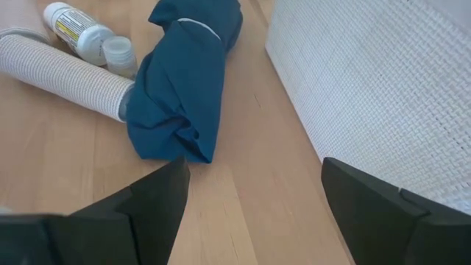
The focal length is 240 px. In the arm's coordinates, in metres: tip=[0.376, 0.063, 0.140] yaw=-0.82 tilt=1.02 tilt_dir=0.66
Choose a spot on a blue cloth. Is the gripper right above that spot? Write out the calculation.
Blue cloth: pixel (174, 105)
Spot straight below the gripper: (222, 246)
Offset right in the image ≈ -0.057 m
Offset up in the image ≈ 0.104 m
Image right, in the arm's axes = (cos(yaw), sin(yaw)) = (cos(-0.82), sin(-0.82)) = (0.682, -0.731)
Image up, in the arm's axes = (-sin(yaw), cos(yaw)) = (0.731, 0.682)
Move = offset right · image right + offset up · image up = -0.057 · (0.682, -0.731) + 0.104 · (0.731, 0.682) = (0.037, 0.113) m
Goal = tip + move = (0.376, 0.063) + (0.037, 0.113) = (0.413, 0.176) m
Length of the move = √(0.037² + 0.113²) = 0.119 m
Lined up (within 0.02 m)? 0.119 ≥ 0.02, so no
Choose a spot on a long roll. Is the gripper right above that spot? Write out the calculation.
Long roll: pixel (34, 62)
Spot straight below the gripper: (222, 246)
Offset right in the image ≈ -0.212 m
Offset up in the image ≈ 0.160 m
Image right, in the arm's axes = (cos(yaw), sin(yaw)) = (cos(-0.82), sin(-0.82)) = (0.682, -0.731)
Image up, in the arm's axes = (-sin(yaw), cos(yaw)) = (0.731, 0.682)
Move = offset right · image right + offset up · image up = -0.212 · (0.682, -0.731) + 0.160 · (0.731, 0.682) = (-0.028, 0.264) m
Goal = tip + move = (0.376, 0.063) + (-0.028, 0.264) = (0.348, 0.327) m
Length of the move = √((-0.028)² + 0.264²) = 0.265 m
Lined up (within 0.02 m)? 0.265 ≥ 0.02, so no
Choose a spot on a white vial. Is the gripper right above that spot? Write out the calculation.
White vial: pixel (76, 28)
Spot straight below the gripper: (222, 246)
Offset right in the image ≈ -0.189 m
Offset up in the image ≈ 0.218 m
Image right, in the arm's axes = (cos(yaw), sin(yaw)) = (cos(-0.82), sin(-0.82)) = (0.682, -0.731)
Image up, in the arm's axes = (-sin(yaw), cos(yaw)) = (0.731, 0.682)
Move = offset right · image right + offset up · image up = -0.189 · (0.682, -0.731) + 0.218 · (0.731, 0.682) = (0.030, 0.287) m
Goal = tip + move = (0.376, 0.063) + (0.030, 0.287) = (0.406, 0.350) m
Length of the move = √(0.030² + 0.287²) = 0.289 m
Lined up (within 0.02 m)? 0.289 ≥ 0.02, so no
